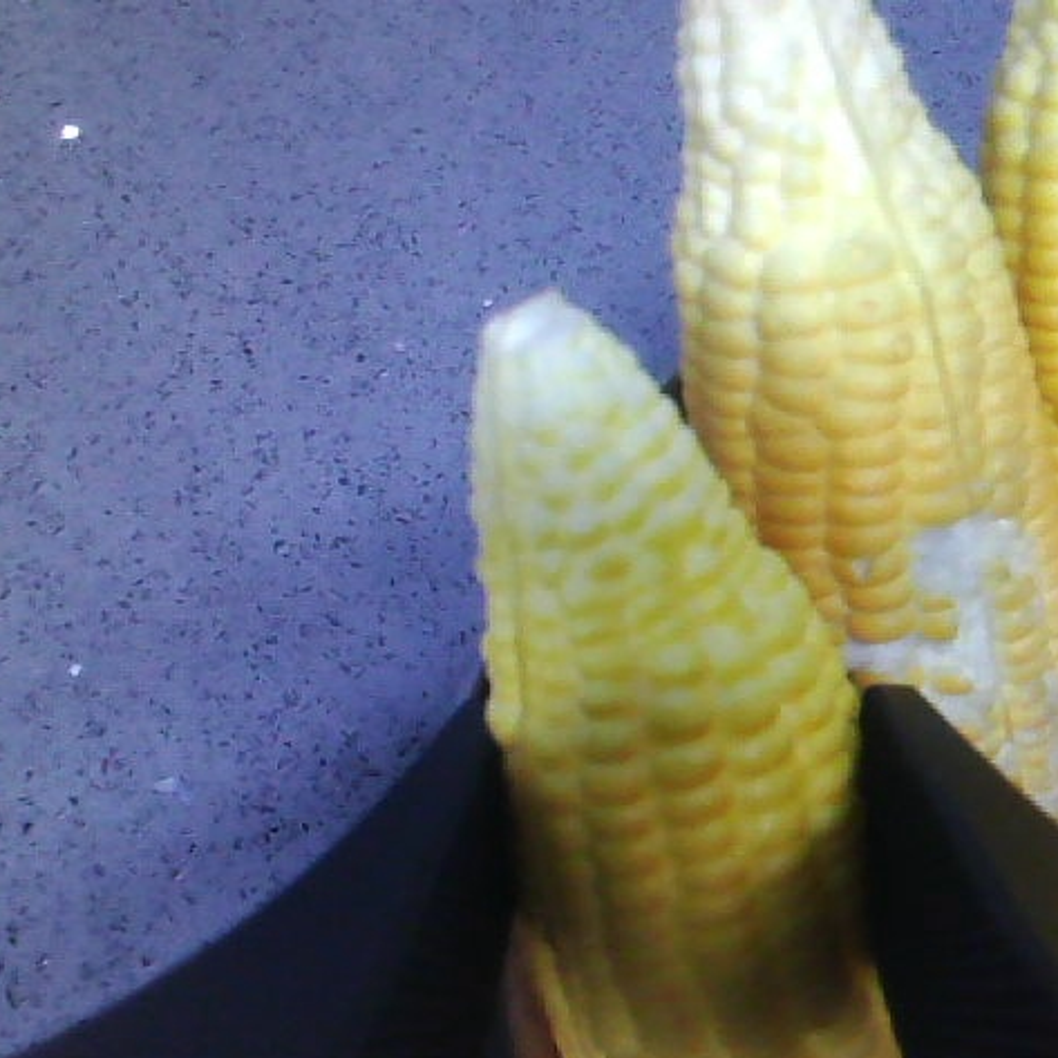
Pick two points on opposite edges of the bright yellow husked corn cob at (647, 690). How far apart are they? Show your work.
Physical size ~ 3.5 cm
Endpoints: (489, 710), (845, 667)
Size in pixels = sqrt((845 - 489)**2 + (710 - 667)**2) = 359 px
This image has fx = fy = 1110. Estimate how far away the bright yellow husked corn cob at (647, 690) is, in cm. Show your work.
Distance from the camera = focal length * physical size / size in pixels = 1110 * 3.5 / 359 = 10.8 cm
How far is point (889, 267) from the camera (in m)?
0.123
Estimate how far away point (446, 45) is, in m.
0.357
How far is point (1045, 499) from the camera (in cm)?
14.6
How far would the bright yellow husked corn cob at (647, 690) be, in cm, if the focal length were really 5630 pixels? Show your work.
Distance from the camera = focal length * physical size / size in pixels = 5630 * 3.5 / 359 = 54.9 cm
